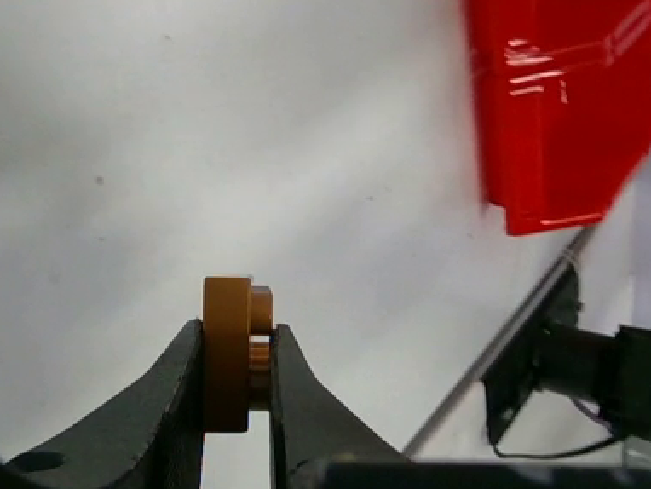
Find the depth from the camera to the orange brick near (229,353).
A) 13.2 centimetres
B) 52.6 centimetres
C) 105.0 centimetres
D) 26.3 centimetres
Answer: A)
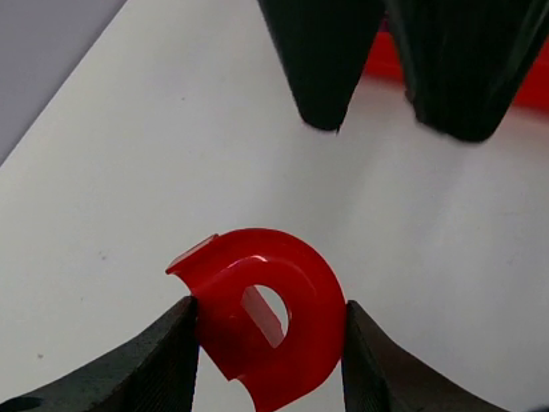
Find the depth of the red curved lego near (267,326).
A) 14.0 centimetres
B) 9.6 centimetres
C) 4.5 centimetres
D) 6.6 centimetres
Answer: A)
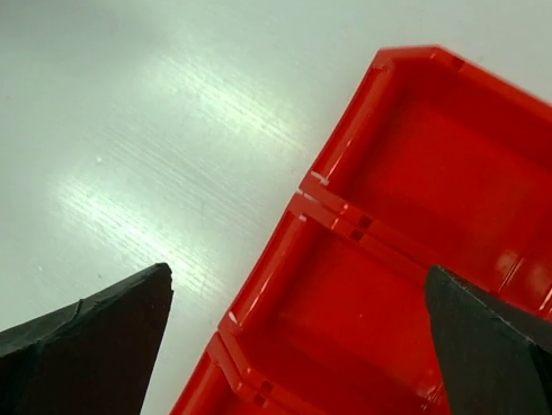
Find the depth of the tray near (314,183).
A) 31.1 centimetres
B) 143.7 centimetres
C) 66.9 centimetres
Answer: A)
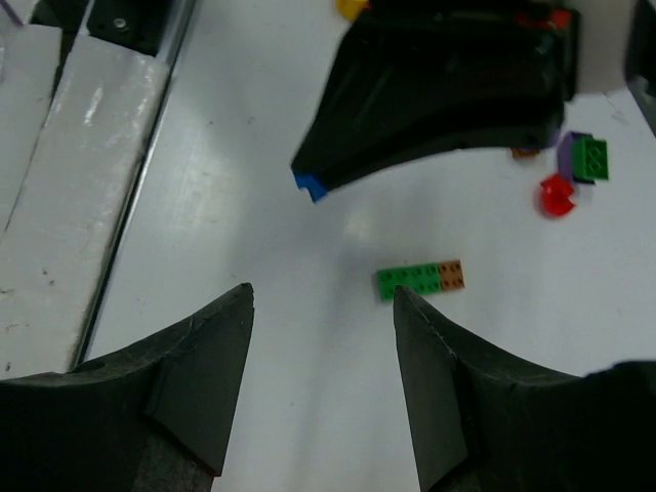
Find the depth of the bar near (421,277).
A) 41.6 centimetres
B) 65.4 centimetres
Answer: A)
